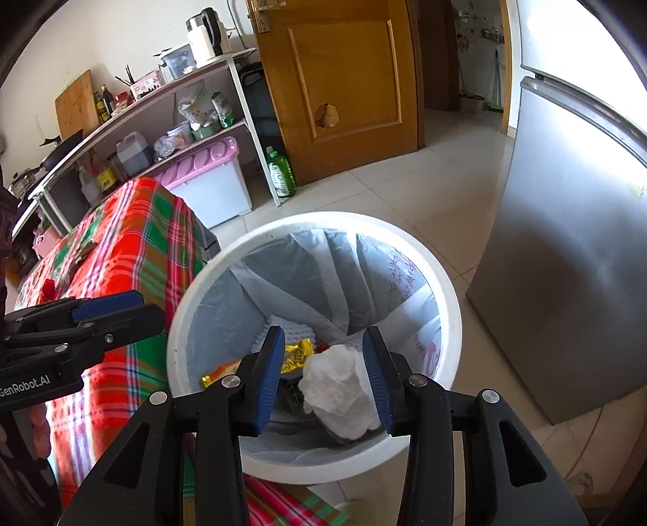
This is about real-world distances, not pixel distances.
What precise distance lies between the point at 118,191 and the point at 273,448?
0.550 meters

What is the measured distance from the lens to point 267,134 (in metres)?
1.056

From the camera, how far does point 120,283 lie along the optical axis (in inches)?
7.64

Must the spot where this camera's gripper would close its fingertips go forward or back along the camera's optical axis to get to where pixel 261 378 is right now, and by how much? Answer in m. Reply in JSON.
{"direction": "back", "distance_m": 0.048}

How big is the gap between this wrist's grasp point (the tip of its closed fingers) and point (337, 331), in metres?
0.236

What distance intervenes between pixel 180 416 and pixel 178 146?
129.3cm

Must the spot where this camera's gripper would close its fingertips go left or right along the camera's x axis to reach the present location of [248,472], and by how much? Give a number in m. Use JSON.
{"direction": "left", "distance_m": 0.046}

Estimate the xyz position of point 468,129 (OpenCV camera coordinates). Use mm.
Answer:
(1211, -1178, 1545)

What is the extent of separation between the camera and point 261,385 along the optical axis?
0.078 m

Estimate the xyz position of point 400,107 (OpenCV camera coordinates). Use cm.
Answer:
(42.0, -87.7, 106.5)

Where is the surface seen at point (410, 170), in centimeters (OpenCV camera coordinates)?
(46.3, -53.3, 117.1)

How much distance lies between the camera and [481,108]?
1922mm

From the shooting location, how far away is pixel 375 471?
17.00 inches

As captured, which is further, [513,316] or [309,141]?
[309,141]

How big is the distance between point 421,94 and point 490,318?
48.74 inches

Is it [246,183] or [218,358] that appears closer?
[218,358]

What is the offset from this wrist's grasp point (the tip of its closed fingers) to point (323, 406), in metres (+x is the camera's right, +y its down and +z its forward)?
(0.001, 0.090, 0.081)

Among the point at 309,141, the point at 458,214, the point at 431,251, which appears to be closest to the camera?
the point at 431,251

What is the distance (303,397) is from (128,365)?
0.193 metres

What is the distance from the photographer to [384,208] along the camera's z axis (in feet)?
3.283

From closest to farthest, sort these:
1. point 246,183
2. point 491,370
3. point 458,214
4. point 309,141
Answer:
point 491,370 < point 458,214 < point 309,141 < point 246,183

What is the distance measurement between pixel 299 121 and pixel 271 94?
18.7cm

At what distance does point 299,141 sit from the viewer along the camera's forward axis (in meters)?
1.048

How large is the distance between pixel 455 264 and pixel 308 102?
2.979ft

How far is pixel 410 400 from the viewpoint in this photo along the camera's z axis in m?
0.070

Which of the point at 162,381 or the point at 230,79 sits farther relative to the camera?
the point at 230,79

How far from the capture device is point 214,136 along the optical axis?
998 mm
